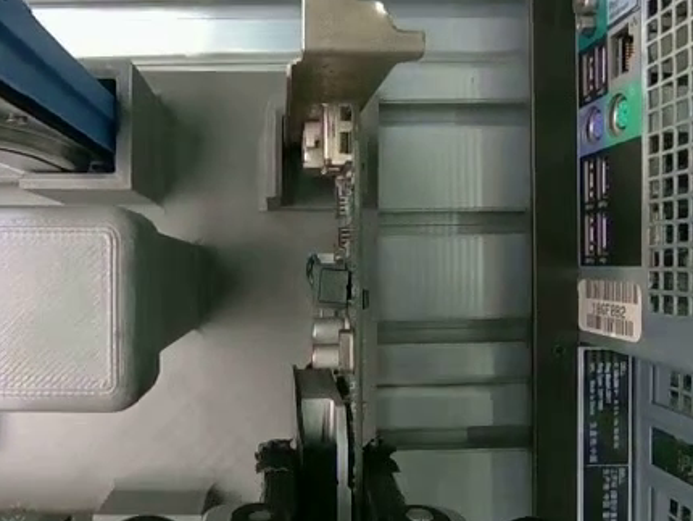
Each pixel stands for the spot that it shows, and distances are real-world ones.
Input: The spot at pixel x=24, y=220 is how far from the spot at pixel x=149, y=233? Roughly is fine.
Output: 0.02 m
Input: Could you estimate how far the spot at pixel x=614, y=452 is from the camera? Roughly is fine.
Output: 0.22 m
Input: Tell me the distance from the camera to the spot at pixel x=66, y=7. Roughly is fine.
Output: 0.23 m
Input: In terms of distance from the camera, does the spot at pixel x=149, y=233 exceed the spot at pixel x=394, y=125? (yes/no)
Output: no
